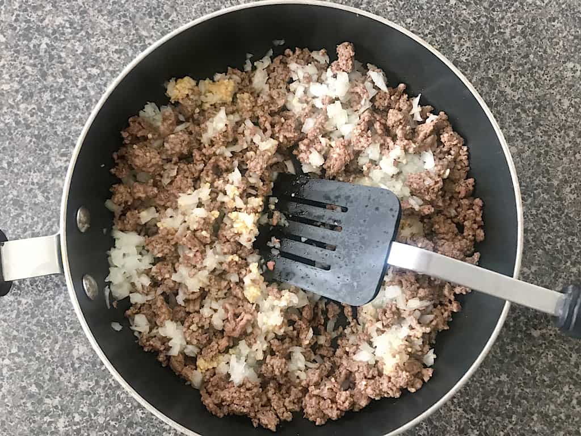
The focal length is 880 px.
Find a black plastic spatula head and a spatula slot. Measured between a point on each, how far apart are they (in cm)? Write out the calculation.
Black plastic spatula head: pixel (331, 238), depth ≈ 60.1 cm
Spatula slot: pixel (314, 203), depth ≈ 61.6 cm
Gap across the image ≈ 2.6 cm
Depth gap = 61.6 − 60.1 = 1.5 cm
Distance = √(gap across the image² + depth gap²) = √(2.6² + 1.5²) = 3.0 cm
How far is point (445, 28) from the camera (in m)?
0.641
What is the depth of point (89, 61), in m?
0.637
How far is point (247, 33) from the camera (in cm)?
61.7
